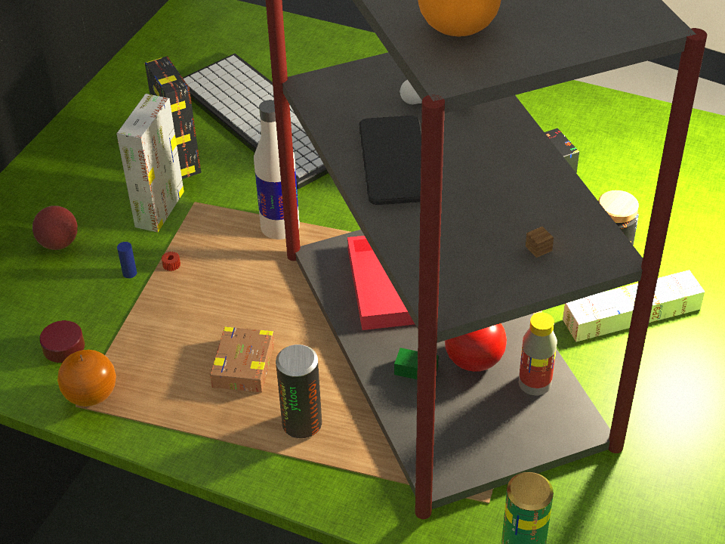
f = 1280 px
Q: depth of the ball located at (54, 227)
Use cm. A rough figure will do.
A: approximately 191 centimeters
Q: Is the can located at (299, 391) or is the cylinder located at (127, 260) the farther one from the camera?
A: the cylinder
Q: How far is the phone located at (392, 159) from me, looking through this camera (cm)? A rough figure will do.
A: approximately 156 centimeters
